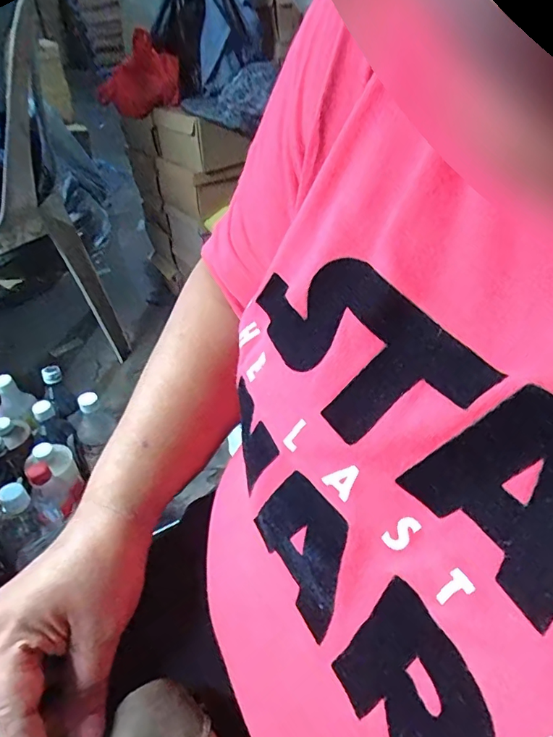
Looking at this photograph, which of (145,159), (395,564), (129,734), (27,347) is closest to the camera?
(395,564)

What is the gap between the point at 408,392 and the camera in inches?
6.41

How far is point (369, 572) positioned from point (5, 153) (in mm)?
928

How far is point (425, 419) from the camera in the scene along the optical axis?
0.155 m

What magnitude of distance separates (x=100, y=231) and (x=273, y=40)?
848mm

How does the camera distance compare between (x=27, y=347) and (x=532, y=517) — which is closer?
(x=532, y=517)

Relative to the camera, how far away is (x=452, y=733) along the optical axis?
13.3 centimetres

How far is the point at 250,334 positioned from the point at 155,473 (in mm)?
121

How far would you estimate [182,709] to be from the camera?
0.837 ft

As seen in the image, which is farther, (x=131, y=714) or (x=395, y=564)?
(x=131, y=714)

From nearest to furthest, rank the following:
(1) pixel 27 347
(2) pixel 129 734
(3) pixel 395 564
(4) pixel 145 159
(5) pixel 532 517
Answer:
(5) pixel 532 517 < (3) pixel 395 564 < (2) pixel 129 734 < (4) pixel 145 159 < (1) pixel 27 347

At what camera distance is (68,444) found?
0.843 m

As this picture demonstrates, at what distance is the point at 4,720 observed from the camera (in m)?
0.224

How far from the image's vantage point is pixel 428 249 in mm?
168

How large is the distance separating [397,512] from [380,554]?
0.050 feet

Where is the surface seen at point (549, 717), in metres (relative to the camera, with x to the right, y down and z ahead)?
(0.065, 0.083, 0.115)

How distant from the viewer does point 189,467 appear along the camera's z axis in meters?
0.320

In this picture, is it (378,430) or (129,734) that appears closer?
(378,430)

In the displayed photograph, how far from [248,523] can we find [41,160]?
3.258 ft

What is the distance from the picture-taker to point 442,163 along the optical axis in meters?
0.165

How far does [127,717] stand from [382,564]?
0.185 meters

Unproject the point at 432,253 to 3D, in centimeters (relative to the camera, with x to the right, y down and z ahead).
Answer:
(5.4, -4.0, 16.8)

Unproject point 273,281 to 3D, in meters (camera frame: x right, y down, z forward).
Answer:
(-0.001, -0.040, 0.224)
